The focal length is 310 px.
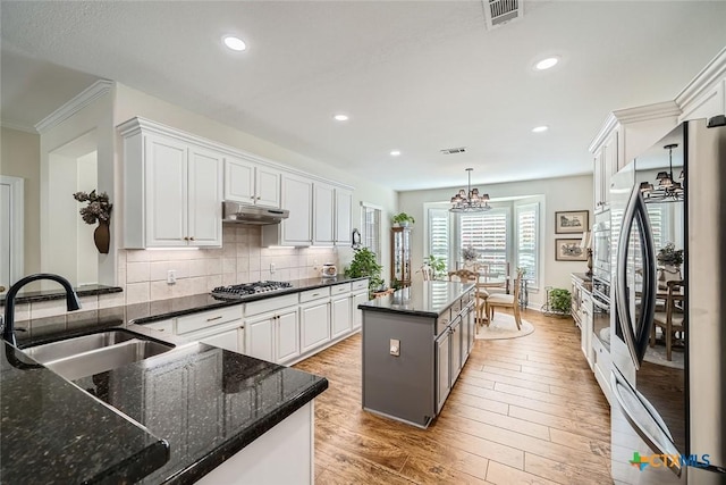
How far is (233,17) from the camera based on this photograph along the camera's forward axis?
184 centimetres

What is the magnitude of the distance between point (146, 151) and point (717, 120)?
11.1 ft

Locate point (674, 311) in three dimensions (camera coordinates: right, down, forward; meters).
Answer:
(1.20, 0.27, 1.19)

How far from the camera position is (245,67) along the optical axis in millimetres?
2359

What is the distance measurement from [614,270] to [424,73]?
1.88 m

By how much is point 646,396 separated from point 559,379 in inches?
86.9

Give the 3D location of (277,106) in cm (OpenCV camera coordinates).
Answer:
(-84, -133, 303)

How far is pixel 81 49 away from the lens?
2154 mm

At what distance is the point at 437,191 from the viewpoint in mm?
7469

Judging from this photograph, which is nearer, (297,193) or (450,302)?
(450,302)

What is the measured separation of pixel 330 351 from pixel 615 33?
4.02 metres

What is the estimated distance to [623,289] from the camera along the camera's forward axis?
5.00 feet

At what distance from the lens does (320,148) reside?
4352 millimetres

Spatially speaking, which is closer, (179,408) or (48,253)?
(179,408)

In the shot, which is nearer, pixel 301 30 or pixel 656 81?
pixel 301 30

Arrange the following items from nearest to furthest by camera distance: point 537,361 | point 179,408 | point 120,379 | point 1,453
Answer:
1. point 1,453
2. point 179,408
3. point 120,379
4. point 537,361

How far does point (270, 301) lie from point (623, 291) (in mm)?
2821

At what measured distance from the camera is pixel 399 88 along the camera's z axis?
2668 millimetres

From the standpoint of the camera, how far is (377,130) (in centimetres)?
365

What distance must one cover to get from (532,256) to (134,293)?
6788 mm

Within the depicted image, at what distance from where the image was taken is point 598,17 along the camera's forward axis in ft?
6.01

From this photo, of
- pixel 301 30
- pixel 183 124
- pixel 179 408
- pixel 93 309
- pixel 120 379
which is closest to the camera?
pixel 179 408

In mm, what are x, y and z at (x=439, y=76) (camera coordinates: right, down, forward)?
(614, -1327, 2482)
